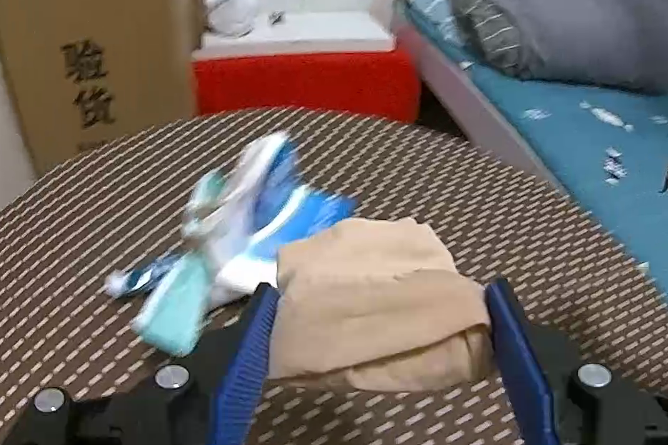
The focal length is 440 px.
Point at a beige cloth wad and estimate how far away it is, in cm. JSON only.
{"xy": [378, 308], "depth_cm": 10.7}
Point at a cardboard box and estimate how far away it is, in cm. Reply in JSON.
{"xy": [96, 12], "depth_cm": 72.2}
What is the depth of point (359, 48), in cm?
142.2
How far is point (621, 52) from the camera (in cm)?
125.7
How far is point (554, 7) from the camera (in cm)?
120.5
